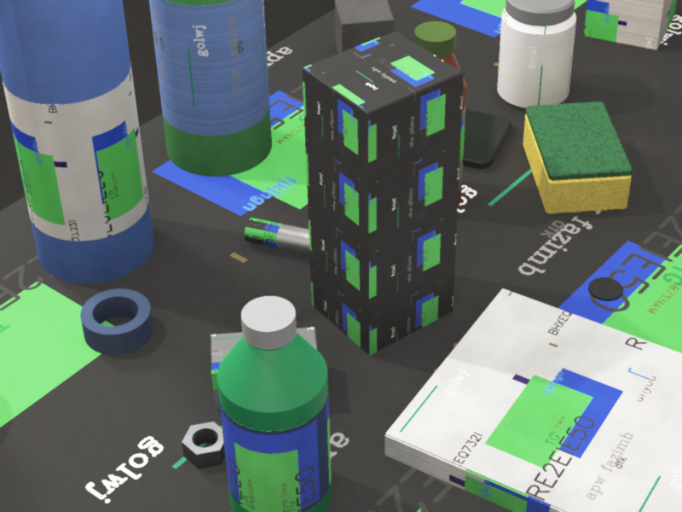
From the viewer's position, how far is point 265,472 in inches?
30.79

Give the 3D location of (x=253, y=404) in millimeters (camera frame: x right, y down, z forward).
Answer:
(-48, 82, 752)

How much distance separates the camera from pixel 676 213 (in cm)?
105.6

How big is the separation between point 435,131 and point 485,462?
0.21 meters

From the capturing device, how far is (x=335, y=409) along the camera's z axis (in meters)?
0.90

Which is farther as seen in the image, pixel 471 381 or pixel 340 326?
pixel 340 326

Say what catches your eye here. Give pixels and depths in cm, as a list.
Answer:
- box [382, 188]: 85.4 cm
- coin [605, 288]: 98.4 cm

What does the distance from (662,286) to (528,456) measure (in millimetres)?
218

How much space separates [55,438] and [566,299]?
371 millimetres

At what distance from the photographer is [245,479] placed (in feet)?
2.60

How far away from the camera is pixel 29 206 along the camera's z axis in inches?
38.82

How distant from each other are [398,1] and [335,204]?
496 millimetres

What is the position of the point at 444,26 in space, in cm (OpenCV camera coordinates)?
(7.5, -16.7, 99.0)

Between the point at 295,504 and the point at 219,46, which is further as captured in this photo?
the point at 219,46

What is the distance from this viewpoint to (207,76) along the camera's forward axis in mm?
1047

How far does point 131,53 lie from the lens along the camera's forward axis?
9.237 ft

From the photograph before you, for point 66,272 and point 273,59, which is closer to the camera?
point 66,272

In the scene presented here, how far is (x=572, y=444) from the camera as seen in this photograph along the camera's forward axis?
2.765ft
